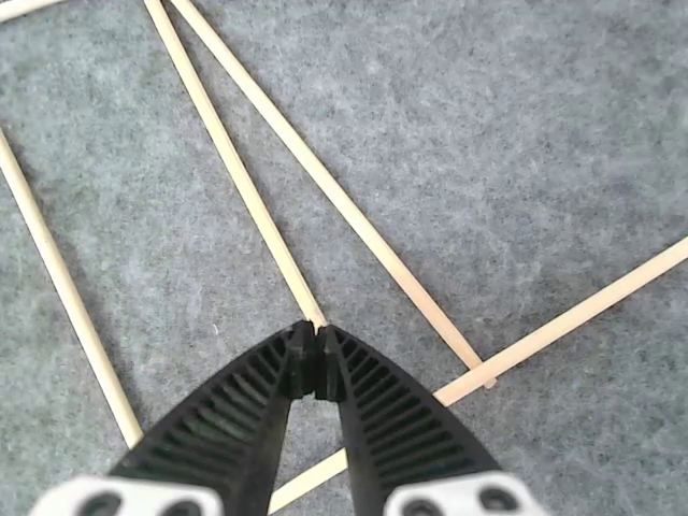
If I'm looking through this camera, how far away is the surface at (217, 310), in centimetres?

16.9

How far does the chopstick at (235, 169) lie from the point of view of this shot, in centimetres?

17.1

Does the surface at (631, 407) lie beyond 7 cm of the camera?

Yes

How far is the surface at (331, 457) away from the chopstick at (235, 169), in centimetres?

10.3

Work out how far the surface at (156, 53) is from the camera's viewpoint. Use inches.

7.2

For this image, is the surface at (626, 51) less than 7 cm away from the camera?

No

